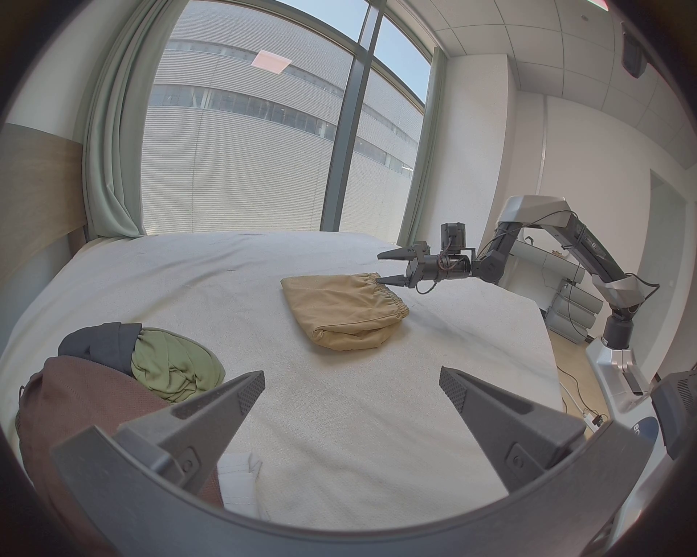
what is distance of the spot at [416, 432] to the camera
Reply in plain English. -> From the viewpoint of this photo, the spot at [416, 432] is 0.192 m away.
Out of the spot at [418, 296] and the spot at [415, 228], which one is the farther away? Reply in plain English. -> Ranking the spot at [418, 296] and the spot at [415, 228] by depth, the farther comes out as the spot at [415, 228].
please estimate depth for the spot at [490, 332]
Reply in plain English. -> The range from the camera to the spot at [490, 332] is 0.445 m.
